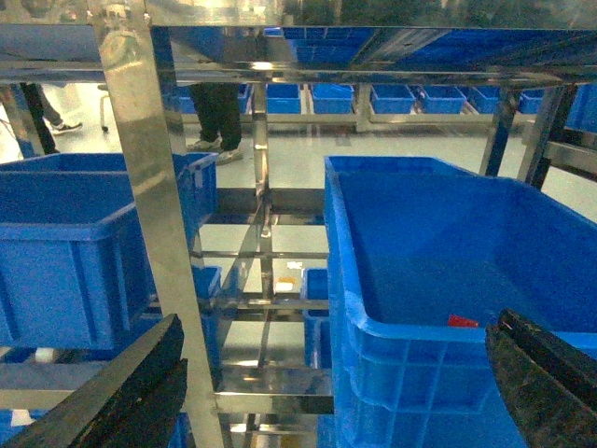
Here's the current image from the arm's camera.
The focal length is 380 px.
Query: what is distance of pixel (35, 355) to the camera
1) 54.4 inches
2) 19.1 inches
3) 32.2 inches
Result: 2)
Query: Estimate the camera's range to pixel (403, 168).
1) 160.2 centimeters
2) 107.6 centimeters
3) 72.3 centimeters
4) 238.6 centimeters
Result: 2)
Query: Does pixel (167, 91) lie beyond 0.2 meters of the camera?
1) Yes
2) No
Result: 1)
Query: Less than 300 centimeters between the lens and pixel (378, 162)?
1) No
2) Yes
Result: 2)
